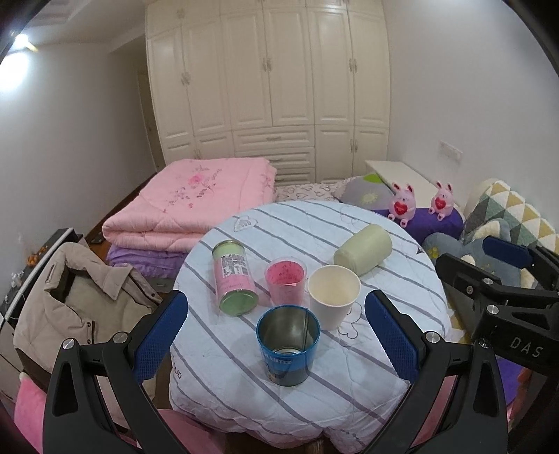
(1) Estimate the camera's range to point column 211, row 76.
Solution: 156 cm
(2) What's the camera's distance to point column 118, row 152?
Solution: 230 cm
(3) How much more distant than point column 203, row 163 is point column 151, row 145?
Solution: 154 cm
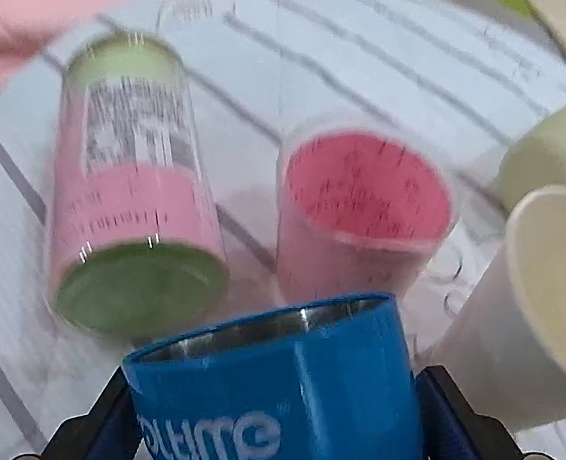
(4) Estimate the camera's range to point column 524, row 368.
Solution: 11 cm
(5) What's the camera's distance to point column 384, row 416?
Solution: 8 cm
(6) How much more distant than point column 493, row 359 is point column 351, row 33?
Solution: 22 cm
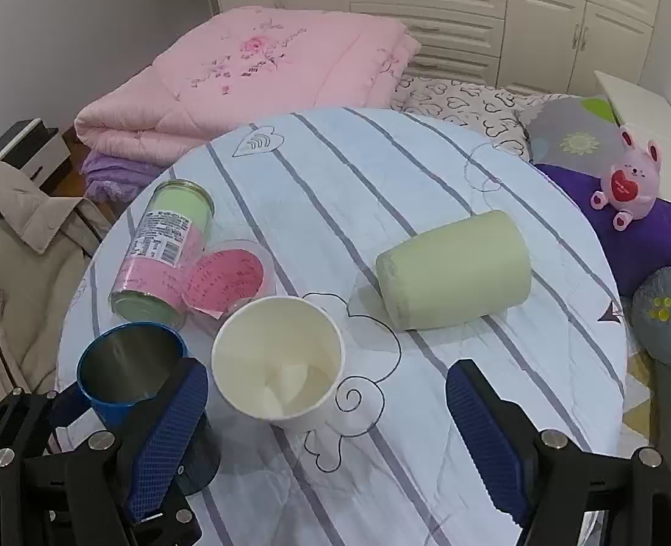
(7) Estimate the camera's range to point column 216, row 275.
Solution: 28 cm
(8) What's the camera's distance to point column 606, row 209?
Solution: 53 cm
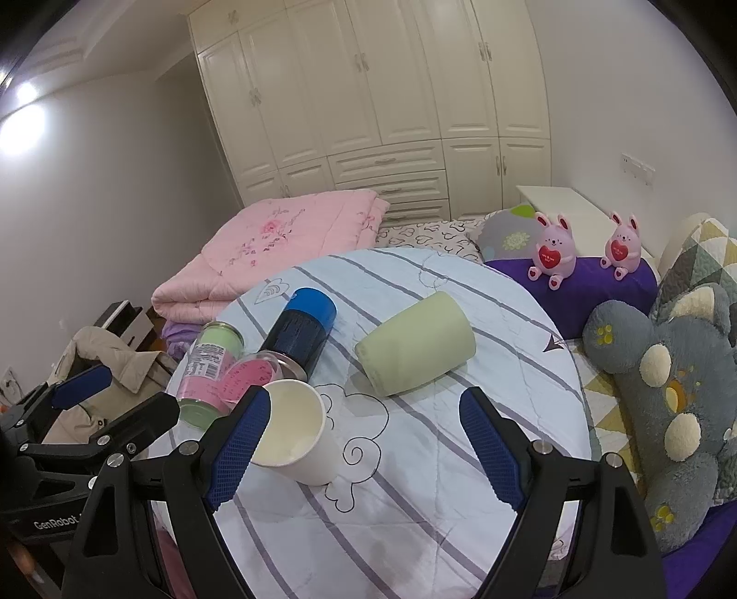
(9) Estimate the camera's range to point column 206, row 104.
Solution: 244 cm
(10) What's the camera's distance to point column 373, row 126?
Solution: 157 cm
